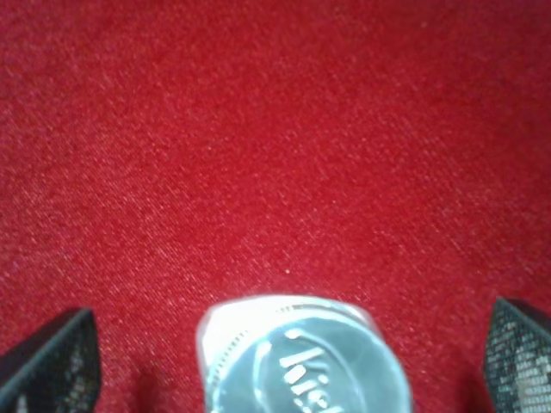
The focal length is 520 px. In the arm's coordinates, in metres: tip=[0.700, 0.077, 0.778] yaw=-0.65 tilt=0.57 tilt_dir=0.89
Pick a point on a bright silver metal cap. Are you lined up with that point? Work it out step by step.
Bright silver metal cap: at (318, 379)
Where the gripper would land: (288, 338)
Gap right in the image: about 0.002 m
Gap up in the image: about -0.002 m
Image right, in the arm's axes = (cos(yaw), sin(yaw)) = (cos(-0.65), sin(-0.65)) = (0.796, -0.605)
Image up, in the arm's axes = (-sin(yaw), cos(yaw)) = (0.605, 0.796)
Move = gap right * image right + gap up * image up = 0.002 * (0.796, -0.605) + (-0.002) * (0.605, 0.796) = (0.000, -0.003) m
Goal = tip + move = (0.700, 0.077) + (0.000, -0.003) = (0.700, 0.074) m
Distance to move = sqrt(0.000^2 + (-0.003)^2) = 0.003 m
Lined up (within 0.02 m)? 0.003 < 0.02, so yes
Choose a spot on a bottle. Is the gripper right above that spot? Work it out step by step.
Bottle: at (297, 356)
Where the gripper would land: (288, 338)
Gap right in the image: about -0.001 m
Gap up in the image: about 0.000 m
Image right, in the arm's axes = (cos(yaw), sin(yaw)) = (cos(-0.65), sin(-0.65)) = (0.796, -0.605)
Image up, in the arm's axes = (-sin(yaw), cos(yaw)) = (0.605, 0.796)
Move = gap right * image right + gap up * image up = -0.001 * (0.796, -0.605) + 0.000 * (0.605, 0.796) = (-0.001, 0.001) m
Goal = tip + move = (0.700, 0.077) + (-0.001, 0.001) = (0.699, 0.078) m
Distance to move = sqrt((-0.001)^2 + 0.001^2) = 0.001 m
Lined up (within 0.02 m)? 0.001 < 0.02, so yes
